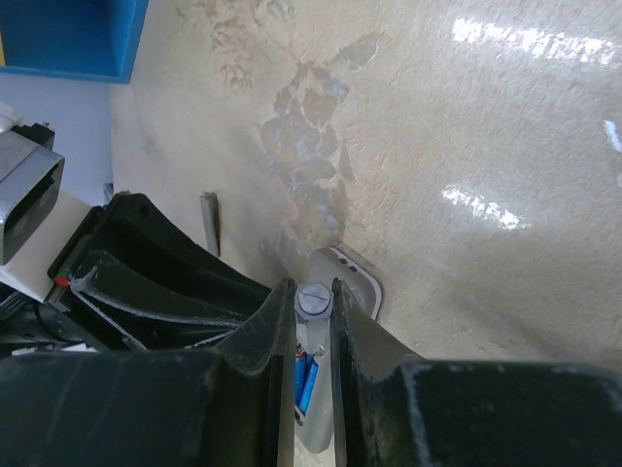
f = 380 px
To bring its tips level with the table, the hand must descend 5.4 cm.
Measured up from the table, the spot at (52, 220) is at 12.9 cm.
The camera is 14.0 cm above the table.
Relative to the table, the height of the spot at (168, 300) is 8.5 cm.
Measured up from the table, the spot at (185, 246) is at 6.5 cm.
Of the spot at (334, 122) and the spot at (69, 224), the spot at (69, 224) is higher.
